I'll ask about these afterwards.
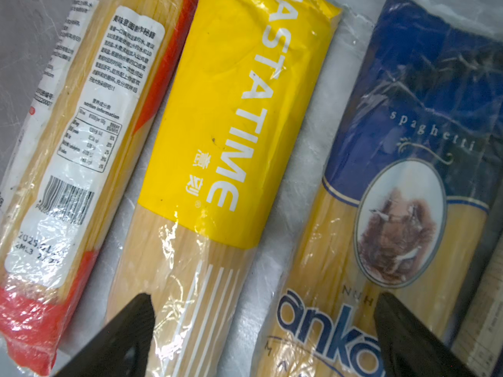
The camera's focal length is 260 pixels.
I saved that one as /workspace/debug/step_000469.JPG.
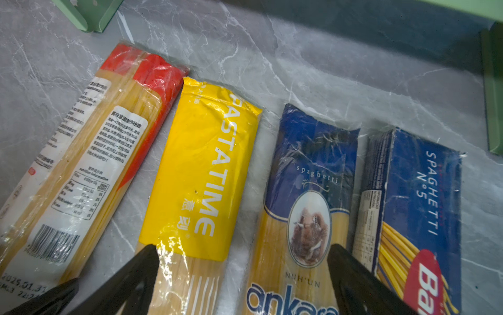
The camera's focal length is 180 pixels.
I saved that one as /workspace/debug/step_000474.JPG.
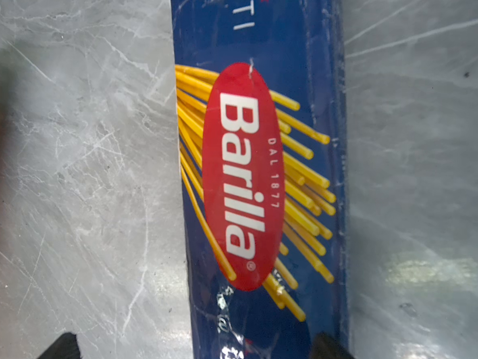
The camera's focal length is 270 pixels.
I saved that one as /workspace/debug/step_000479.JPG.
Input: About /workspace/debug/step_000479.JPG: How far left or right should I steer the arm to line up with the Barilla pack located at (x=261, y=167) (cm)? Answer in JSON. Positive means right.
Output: {"right_cm": 2.6}
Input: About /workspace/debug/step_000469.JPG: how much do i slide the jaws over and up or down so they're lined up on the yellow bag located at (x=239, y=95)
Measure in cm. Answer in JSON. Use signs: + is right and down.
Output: {"right_cm": -1.3, "down_cm": -5.3}
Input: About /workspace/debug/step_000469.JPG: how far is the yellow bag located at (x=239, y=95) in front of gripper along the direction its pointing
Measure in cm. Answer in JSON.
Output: {"result_cm": 7.7}
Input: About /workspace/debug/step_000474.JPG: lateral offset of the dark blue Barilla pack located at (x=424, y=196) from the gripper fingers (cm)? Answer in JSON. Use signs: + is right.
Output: {"right_cm": 15.0}
